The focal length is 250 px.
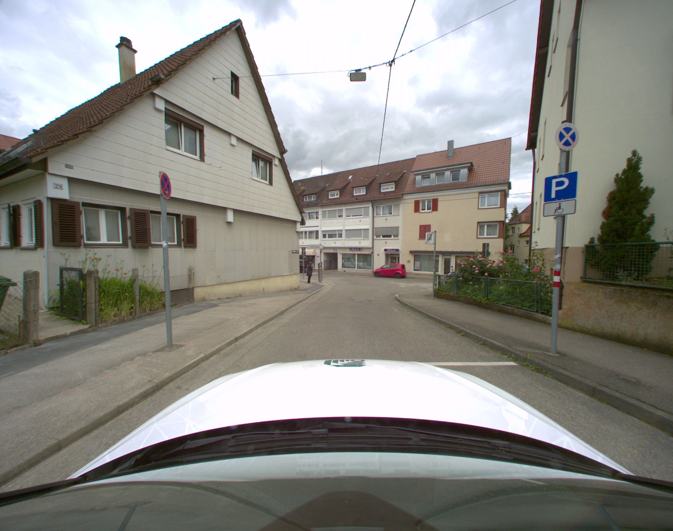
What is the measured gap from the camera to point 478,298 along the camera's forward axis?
8.65m

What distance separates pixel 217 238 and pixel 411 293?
430 inches

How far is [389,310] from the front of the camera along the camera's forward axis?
8.87 m

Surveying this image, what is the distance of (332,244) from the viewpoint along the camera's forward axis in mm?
35034

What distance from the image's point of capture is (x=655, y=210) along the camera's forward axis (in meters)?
4.73

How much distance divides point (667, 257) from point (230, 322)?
8869 mm

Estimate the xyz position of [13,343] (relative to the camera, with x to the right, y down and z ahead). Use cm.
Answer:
(-502, 121, 385)

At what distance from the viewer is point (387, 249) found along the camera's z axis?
30.7 meters

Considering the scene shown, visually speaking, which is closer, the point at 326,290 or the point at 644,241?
the point at 644,241

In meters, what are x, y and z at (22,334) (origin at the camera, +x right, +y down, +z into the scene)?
(-5.09, 1.11, 4.02)

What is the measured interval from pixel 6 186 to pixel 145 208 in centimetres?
336

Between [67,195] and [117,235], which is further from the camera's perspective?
[117,235]

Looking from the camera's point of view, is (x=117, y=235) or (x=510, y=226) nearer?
(x=117, y=235)

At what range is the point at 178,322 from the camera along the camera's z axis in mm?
6052

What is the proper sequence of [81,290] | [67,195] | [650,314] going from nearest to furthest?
[650,314]
[81,290]
[67,195]

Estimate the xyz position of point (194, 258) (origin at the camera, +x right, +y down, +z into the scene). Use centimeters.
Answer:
(-500, -18, 855)

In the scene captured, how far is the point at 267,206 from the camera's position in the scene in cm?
1141

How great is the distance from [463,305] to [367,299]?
4.61 metres

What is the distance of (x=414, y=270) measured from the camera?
29.4 m

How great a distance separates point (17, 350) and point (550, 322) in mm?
10008

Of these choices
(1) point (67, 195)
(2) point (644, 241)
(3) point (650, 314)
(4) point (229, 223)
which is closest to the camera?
(3) point (650, 314)

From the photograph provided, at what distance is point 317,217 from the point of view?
121 ft

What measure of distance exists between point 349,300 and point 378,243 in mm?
20874
